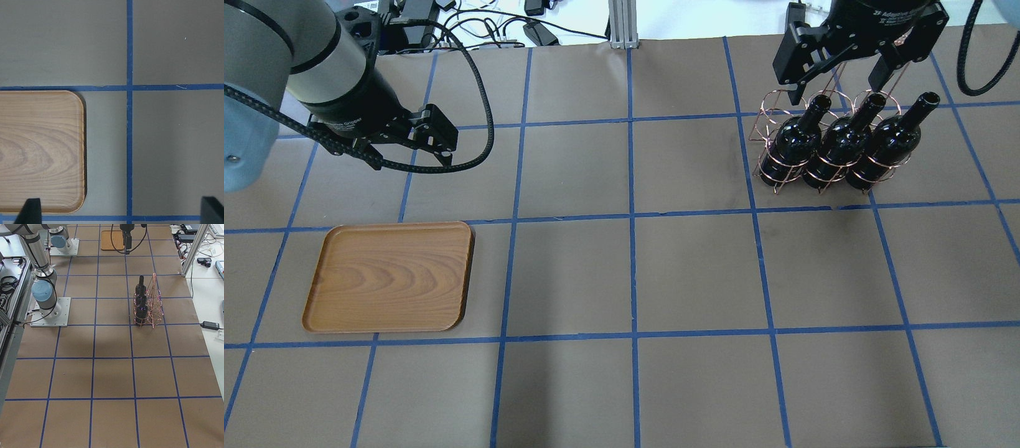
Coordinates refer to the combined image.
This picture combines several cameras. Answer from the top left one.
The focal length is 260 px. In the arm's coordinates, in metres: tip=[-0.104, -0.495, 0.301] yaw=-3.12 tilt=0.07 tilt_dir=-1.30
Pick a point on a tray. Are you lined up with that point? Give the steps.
Tray: pixel (1, 151)
Spot straight below the gripper: (110, 134)
Error right in the image ≈ -0.199 m
Error up in the image ≈ -0.029 m
Image right, in the arm's axes = (cos(yaw), sin(yaw)) = (cos(-3.12), sin(-3.12)) = (-1.000, -0.022)
Image up, in the arm's axes = (-sin(yaw), cos(yaw)) = (0.022, -1.000)
Move = error right × image right + error up × image up = -0.199 × (-1.000, -0.022) + (-0.029) × (0.022, -1.000) = (0.198, 0.033) m
Goal = tip + move = (-0.104, -0.495) + (0.198, 0.033) = (0.094, -0.462) m
Length of the move = √(0.198² + 0.033²) = 0.201 m
Lined up (within 0.02 m)? 0.201 ≥ 0.02, so no
